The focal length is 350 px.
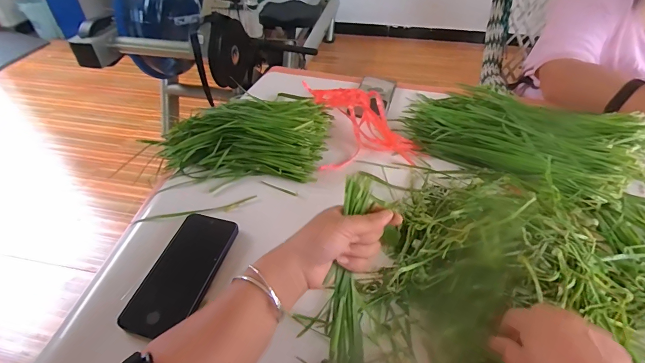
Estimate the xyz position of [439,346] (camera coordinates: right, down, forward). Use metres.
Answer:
(0.125, 0.177, 0.385)

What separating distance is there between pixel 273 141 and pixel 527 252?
0.384 metres

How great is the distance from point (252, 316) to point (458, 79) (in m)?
2.327

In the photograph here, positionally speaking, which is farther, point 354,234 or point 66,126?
point 66,126

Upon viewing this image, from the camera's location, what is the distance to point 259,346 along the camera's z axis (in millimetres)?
324

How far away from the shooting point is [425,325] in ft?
1.315

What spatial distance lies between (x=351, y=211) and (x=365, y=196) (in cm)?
2.3

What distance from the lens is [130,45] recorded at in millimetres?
1236

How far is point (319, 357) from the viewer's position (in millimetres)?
373

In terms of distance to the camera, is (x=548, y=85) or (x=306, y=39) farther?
(x=306, y=39)

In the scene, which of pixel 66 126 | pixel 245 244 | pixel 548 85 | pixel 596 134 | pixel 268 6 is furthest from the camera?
pixel 268 6

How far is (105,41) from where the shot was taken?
3.965ft

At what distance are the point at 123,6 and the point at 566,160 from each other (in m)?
1.412

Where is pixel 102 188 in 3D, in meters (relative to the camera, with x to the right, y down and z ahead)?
(-0.874, 0.029, 1.383)

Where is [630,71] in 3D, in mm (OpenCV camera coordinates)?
(693, -247, 792)

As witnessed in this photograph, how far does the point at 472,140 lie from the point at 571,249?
9.42 inches

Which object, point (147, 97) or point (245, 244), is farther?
point (147, 97)

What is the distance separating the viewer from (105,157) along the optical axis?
5.339 ft

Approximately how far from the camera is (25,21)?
83.31 inches

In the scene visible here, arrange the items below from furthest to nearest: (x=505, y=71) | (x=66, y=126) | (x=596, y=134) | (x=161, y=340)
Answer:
1. (x=66, y=126)
2. (x=505, y=71)
3. (x=596, y=134)
4. (x=161, y=340)

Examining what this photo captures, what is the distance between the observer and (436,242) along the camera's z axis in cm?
42.1

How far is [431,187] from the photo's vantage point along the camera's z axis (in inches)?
21.54

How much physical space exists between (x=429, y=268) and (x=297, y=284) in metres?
0.166
